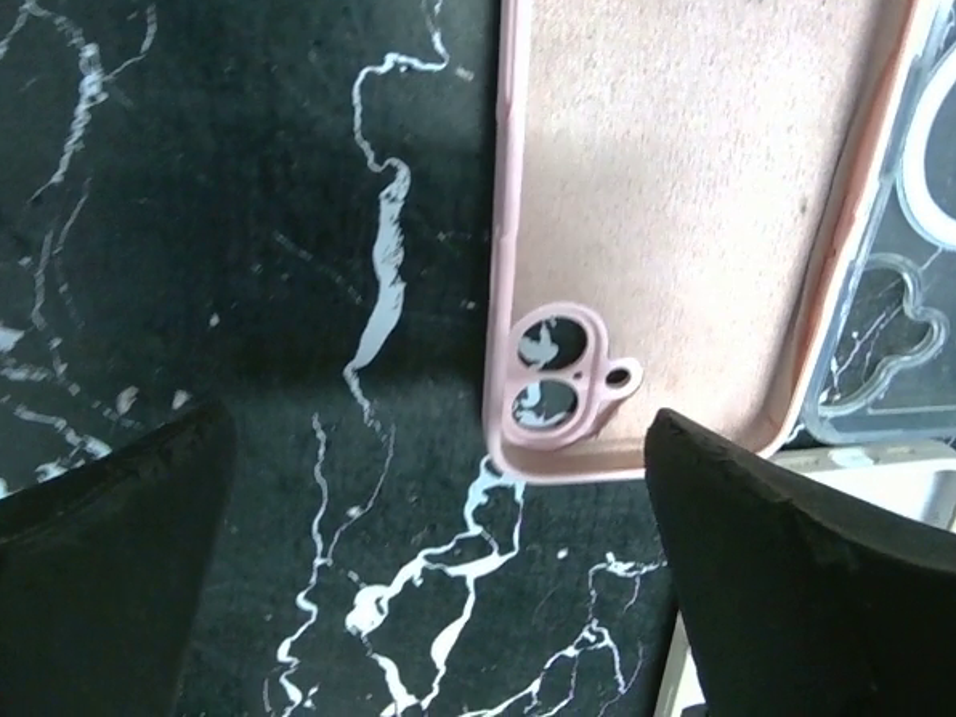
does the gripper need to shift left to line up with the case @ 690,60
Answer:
No
